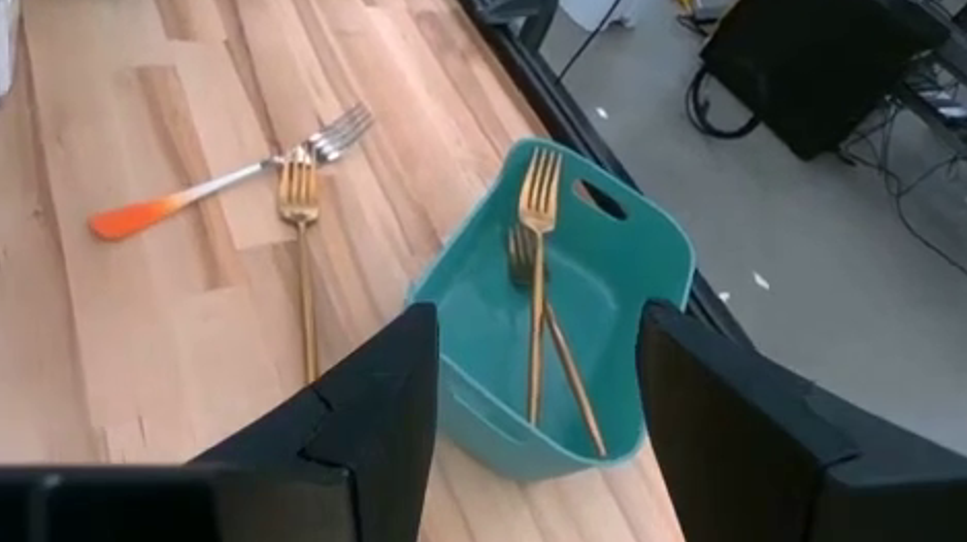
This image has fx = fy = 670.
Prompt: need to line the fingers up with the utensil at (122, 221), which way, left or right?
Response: The answer is left.

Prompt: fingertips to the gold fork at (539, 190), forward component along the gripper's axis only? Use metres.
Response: I'd say 0.349 m.

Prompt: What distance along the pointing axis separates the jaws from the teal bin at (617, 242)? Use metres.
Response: 0.350 m or so.

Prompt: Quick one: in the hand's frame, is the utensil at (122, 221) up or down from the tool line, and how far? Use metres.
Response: The TCP, moving up or down in gripper coordinates to center on the utensil at (122, 221), needs to go 0.090 m down.

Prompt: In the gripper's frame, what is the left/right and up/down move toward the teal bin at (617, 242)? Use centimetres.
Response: Go 8.7 cm to the right and 13.4 cm down.

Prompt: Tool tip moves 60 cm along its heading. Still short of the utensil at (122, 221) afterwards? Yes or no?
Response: No

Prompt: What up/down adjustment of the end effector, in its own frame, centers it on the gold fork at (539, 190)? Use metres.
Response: The gripper should go 0.095 m down.

